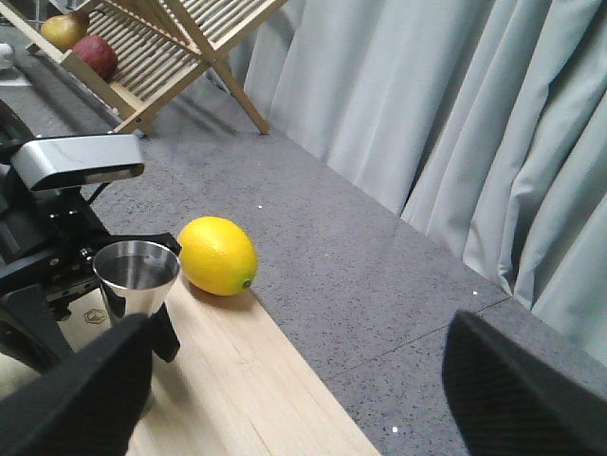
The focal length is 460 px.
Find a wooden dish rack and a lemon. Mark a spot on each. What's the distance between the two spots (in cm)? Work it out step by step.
Wooden dish rack: pixel (162, 48), depth ≈ 80.9 cm
Lemon: pixel (219, 255), depth ≈ 39.8 cm
Gap in the image plane ≈ 36.8 cm
Depth gap = 80.9 - 39.8 = 41.1 cm
Distance = √(gap in the image plane² + depth gap²) = √(36.8² + 41.1²) = 55.2 cm
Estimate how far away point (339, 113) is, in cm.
83.5
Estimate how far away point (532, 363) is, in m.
0.09
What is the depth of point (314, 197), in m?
0.72
